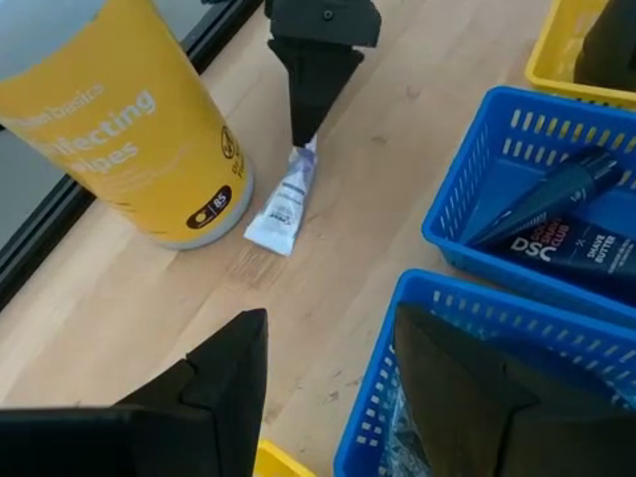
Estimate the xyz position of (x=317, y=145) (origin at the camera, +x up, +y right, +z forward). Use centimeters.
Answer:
(7.6, -0.1, 35.2)

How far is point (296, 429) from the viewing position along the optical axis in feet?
0.869

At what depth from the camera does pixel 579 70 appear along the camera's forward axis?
0.290 m

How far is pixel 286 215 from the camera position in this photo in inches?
12.50

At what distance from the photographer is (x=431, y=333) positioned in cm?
8.7

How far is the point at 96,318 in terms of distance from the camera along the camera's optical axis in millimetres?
328

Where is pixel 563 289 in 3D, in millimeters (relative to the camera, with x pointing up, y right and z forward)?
(-25, 117, 213)

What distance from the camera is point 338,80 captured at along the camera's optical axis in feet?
0.909

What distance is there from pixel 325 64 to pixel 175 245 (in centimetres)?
17.0

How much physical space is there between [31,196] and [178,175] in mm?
1797

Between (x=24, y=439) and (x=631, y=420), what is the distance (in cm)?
5.5

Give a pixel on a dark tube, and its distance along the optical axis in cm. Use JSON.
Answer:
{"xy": [603, 252], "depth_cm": 25.2}

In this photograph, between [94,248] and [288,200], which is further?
[94,248]

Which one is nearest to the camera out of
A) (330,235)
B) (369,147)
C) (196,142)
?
(196,142)

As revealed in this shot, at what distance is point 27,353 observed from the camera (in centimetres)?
32.8

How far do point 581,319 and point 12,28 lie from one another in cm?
27.2

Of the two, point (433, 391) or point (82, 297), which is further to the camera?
point (82, 297)

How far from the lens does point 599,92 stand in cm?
25.6
